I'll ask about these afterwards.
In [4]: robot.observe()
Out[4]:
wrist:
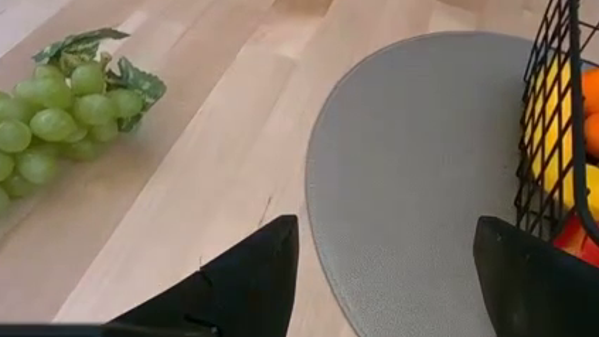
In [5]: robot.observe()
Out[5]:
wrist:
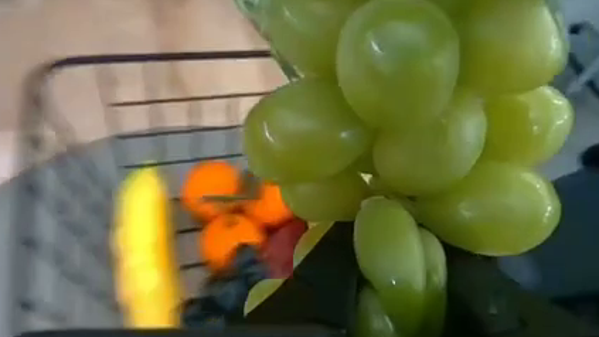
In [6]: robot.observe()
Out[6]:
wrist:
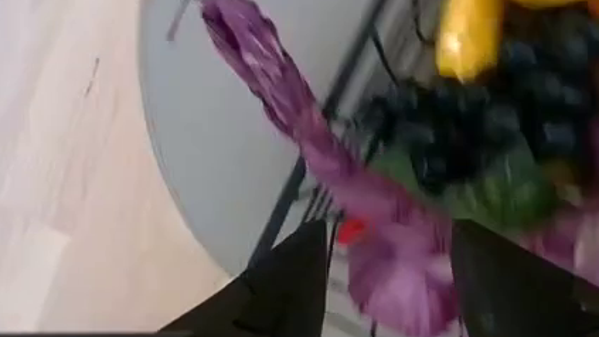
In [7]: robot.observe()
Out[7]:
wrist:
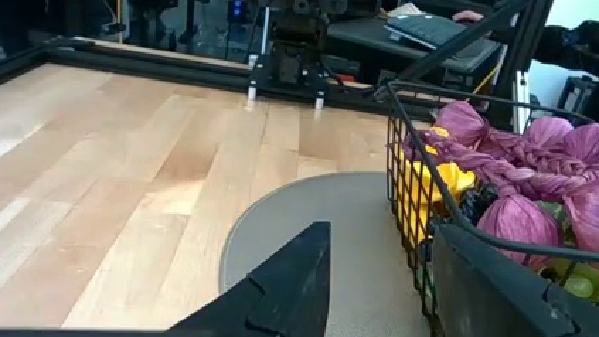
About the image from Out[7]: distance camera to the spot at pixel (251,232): 40 cm
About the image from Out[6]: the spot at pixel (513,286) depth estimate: 7 cm
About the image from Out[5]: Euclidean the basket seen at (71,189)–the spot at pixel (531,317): 33 cm
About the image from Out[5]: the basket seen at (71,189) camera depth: 33 cm
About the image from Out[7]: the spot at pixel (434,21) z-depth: 99 cm
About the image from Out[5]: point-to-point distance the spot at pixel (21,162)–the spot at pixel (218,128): 14 cm
